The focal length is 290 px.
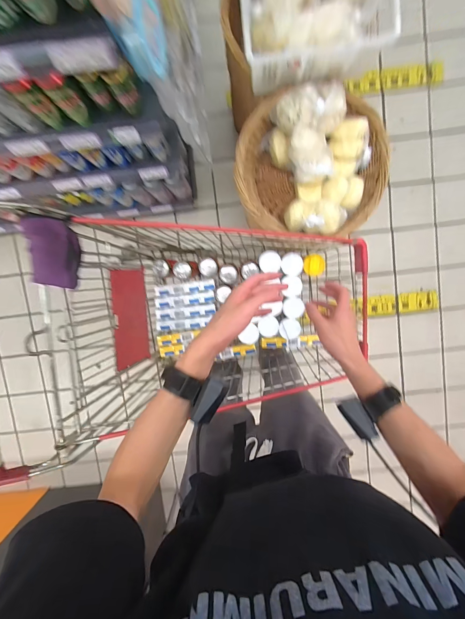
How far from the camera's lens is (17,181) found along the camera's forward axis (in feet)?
3.39

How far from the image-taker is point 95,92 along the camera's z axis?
647 mm

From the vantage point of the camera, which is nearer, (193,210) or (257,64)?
(257,64)

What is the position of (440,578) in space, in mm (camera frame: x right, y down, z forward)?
(164, 213, 232)

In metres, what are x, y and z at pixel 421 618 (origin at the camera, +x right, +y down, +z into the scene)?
(0.134, 0.219, 0.209)

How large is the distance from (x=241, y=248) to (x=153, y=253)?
12.08 inches

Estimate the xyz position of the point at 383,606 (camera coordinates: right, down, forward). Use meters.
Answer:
(0.112, 0.221, 0.219)

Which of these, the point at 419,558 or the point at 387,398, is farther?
the point at 387,398

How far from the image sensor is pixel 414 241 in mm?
1417

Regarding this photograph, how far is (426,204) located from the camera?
140.2 centimetres

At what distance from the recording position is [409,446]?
435 millimetres

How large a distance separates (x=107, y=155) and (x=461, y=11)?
5.654ft

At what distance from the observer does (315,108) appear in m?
0.75

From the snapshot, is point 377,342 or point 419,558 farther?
point 377,342

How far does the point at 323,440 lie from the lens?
61.9 cm

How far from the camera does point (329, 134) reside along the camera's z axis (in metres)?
0.83

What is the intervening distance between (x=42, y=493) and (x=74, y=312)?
1665 millimetres

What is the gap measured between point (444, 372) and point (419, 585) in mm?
1556

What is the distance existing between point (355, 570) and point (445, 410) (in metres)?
1.62

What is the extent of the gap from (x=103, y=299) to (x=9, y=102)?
460 millimetres

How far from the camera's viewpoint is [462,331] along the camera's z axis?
4.878 ft

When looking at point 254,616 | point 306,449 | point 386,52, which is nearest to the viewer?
point 254,616

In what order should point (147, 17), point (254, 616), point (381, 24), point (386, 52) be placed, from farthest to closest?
1. point (386, 52)
2. point (381, 24)
3. point (147, 17)
4. point (254, 616)
